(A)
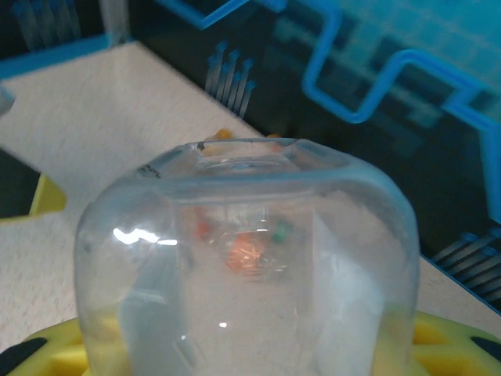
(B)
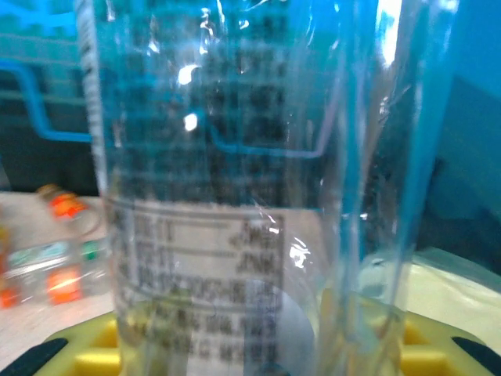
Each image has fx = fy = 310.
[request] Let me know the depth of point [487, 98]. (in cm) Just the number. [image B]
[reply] 38.0
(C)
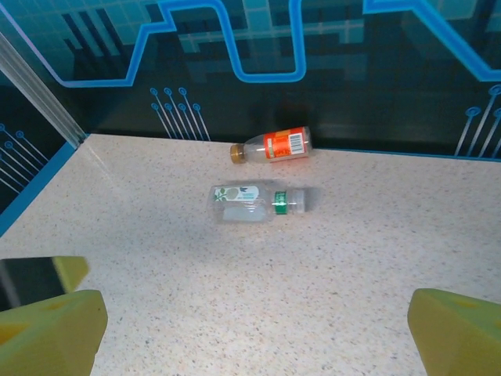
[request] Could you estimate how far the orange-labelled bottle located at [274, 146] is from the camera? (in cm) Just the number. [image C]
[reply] 57.4
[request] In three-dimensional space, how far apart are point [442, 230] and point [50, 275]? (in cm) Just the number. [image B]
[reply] 60.6
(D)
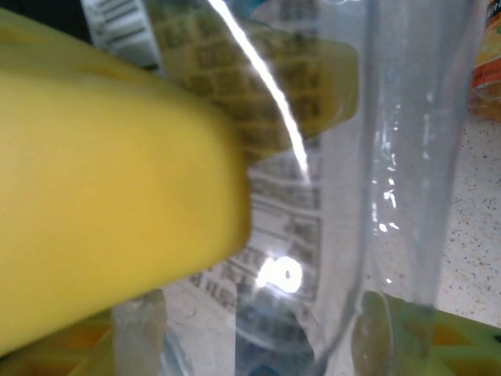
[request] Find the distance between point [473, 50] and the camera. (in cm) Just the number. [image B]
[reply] 40.6
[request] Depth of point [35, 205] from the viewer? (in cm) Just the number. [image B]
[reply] 66.5
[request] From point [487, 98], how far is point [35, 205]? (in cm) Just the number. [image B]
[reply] 83.4
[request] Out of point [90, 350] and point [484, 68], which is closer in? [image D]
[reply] point [90, 350]
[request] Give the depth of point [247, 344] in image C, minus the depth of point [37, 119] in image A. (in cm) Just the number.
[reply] -15.7
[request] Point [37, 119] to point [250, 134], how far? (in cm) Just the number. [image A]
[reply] 41.8
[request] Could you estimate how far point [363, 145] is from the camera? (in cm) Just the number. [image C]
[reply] 59.6
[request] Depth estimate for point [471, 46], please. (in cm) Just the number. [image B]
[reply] 40.9
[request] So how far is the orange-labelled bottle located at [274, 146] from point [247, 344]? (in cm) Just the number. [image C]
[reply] 33.6
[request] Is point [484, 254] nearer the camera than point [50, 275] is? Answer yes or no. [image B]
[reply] yes
